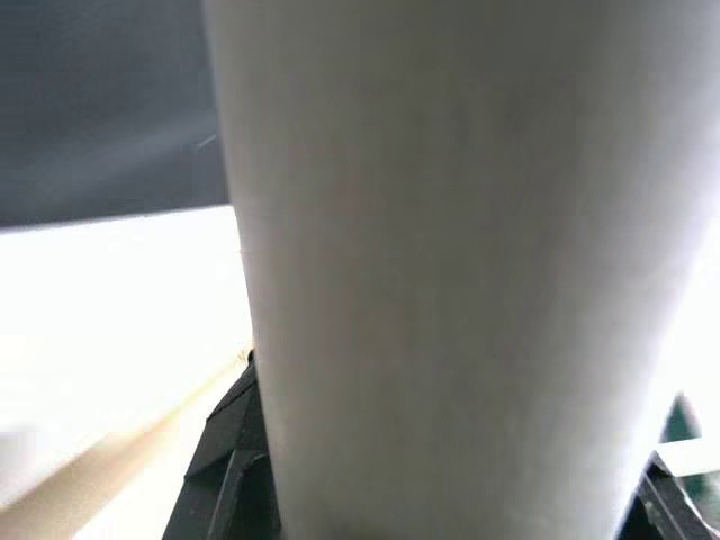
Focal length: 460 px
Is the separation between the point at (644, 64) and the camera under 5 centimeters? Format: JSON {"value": true}
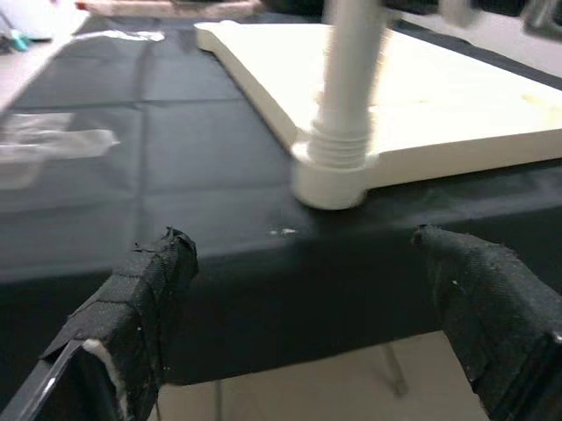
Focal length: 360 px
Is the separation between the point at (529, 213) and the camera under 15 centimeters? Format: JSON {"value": false}
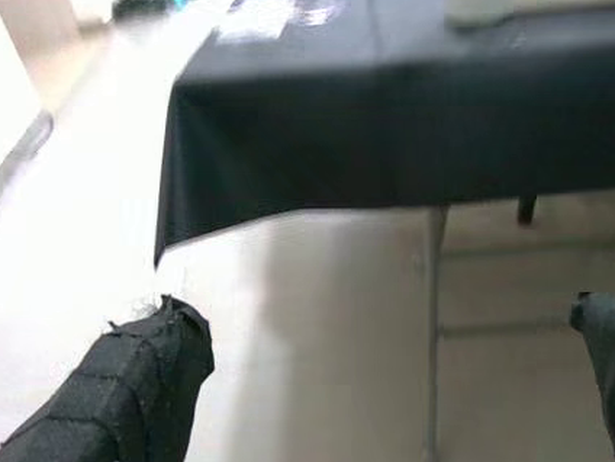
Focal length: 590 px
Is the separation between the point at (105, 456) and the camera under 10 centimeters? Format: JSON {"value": true}
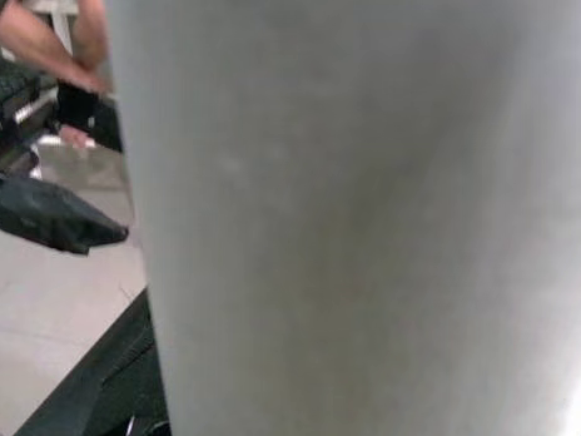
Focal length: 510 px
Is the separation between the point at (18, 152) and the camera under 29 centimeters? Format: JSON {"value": true}
